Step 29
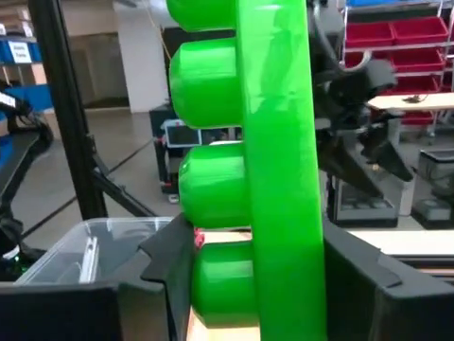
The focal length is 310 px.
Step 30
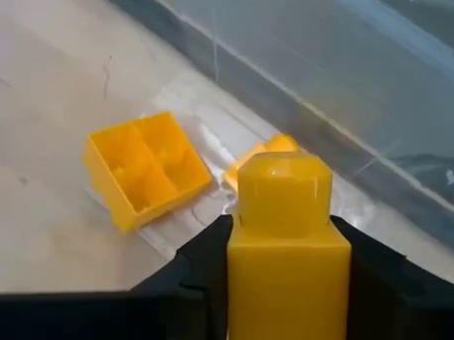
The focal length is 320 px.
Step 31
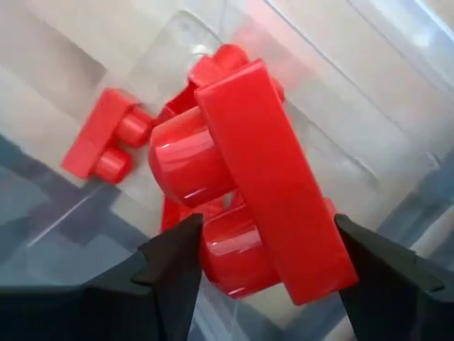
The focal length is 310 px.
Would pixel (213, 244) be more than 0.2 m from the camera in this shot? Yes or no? No
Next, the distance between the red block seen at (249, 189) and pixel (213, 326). That's roughly 0.20 m.
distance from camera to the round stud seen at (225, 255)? The depth is 0.09 m.
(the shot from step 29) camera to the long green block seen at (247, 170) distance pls Roughly 0.08 m.
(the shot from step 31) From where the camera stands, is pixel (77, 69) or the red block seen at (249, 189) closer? The nearer one is the red block seen at (249, 189).
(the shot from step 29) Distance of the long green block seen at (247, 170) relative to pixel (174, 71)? That's roughly 0.04 m.
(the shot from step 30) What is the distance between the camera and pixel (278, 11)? I'd estimate 0.29 m.
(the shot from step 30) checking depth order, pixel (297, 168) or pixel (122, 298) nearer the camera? Should be pixel (122, 298).
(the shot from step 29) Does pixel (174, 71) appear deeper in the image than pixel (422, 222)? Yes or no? No
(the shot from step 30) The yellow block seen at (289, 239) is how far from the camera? About 0.08 m from the camera.
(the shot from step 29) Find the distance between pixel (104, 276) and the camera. I'd estimate 0.58 m.
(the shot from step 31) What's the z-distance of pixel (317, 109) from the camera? Pixel (317, 109) sits about 0.24 m away.
